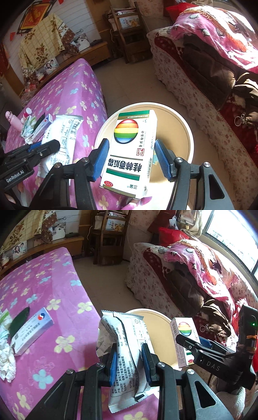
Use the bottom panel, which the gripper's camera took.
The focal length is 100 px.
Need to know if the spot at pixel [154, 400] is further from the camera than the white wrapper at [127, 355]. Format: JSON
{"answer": true}

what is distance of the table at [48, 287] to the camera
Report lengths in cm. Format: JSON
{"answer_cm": 20.3}

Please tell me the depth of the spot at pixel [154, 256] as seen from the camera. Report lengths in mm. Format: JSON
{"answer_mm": 523}

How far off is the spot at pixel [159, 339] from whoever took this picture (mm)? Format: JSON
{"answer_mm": 419}

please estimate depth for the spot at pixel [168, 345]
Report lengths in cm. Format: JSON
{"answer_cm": 38.2}

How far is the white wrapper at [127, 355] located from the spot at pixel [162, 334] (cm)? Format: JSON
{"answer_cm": 33.3}

